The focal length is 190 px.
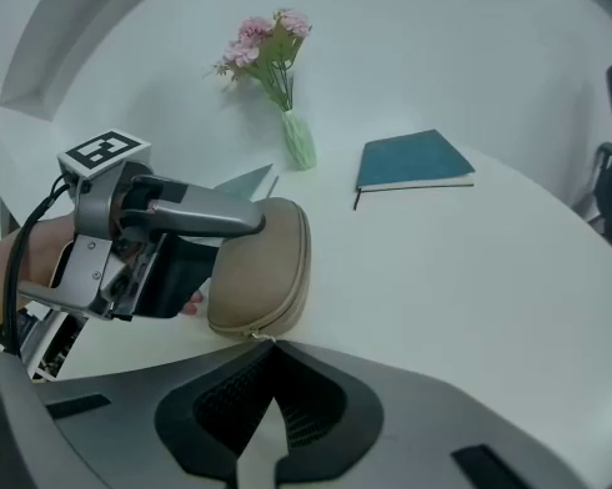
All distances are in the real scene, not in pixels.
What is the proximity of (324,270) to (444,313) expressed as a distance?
100 millimetres

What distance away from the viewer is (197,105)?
31.9 centimetres

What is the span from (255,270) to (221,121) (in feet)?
1.316

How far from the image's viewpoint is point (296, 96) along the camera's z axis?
33.1 centimetres

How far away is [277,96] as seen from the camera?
11.42 inches

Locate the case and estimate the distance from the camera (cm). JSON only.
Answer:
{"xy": [256, 257], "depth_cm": 12.2}

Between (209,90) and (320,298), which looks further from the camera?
(209,90)

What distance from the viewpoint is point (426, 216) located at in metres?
0.172

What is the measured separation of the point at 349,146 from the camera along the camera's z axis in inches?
15.83

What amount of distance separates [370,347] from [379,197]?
0.169 meters

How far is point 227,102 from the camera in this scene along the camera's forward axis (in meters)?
0.327

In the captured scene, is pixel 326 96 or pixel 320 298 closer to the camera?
pixel 320 298

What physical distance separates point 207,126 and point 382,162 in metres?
0.374

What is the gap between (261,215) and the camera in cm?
13.6

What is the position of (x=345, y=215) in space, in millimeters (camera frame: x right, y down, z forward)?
(46, -34, 218)

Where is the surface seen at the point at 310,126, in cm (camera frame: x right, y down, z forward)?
(1.4, -25.5, 37.3)

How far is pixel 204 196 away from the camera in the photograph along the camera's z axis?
0.372 ft

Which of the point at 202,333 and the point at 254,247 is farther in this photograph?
the point at 202,333
